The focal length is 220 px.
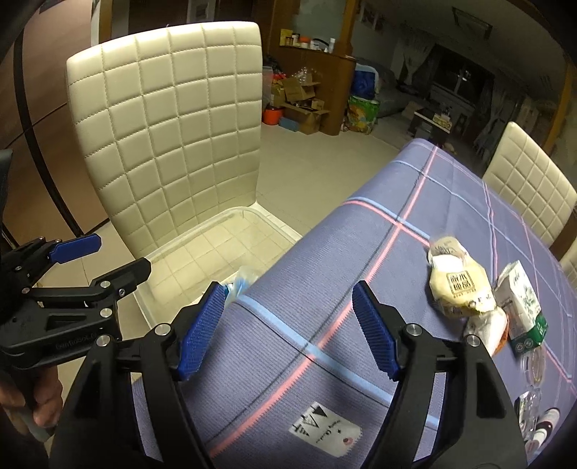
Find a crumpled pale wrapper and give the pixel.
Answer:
(486, 328)

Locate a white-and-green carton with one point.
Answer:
(522, 307)

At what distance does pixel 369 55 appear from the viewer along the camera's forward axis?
310.1cm

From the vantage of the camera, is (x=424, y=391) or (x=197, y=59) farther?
(x=197, y=59)

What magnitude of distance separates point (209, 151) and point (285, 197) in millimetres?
990

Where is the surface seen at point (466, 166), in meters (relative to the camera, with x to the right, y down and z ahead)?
(2.728, -0.993, 2.472)

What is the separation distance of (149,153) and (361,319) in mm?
407

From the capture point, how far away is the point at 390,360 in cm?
6.4

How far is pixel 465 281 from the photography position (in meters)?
0.14

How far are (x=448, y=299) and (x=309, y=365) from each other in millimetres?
123

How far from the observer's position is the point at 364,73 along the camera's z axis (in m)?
1.97

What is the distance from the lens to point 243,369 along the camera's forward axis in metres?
0.12

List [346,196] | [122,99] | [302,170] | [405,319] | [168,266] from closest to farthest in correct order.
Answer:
[405,319], [122,99], [168,266], [346,196], [302,170]

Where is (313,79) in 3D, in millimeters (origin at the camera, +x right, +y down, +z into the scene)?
(252, -1512, 1831)

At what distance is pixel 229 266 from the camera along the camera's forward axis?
506 mm

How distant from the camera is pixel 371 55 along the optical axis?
315.3 cm

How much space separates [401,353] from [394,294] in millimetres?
110

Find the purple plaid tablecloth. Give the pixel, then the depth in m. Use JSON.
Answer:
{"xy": [324, 288], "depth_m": 0.162}

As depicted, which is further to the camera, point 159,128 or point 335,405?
point 159,128

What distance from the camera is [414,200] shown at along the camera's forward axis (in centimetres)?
25.6

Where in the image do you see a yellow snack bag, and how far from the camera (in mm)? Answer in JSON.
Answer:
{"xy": [458, 284], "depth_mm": 141}
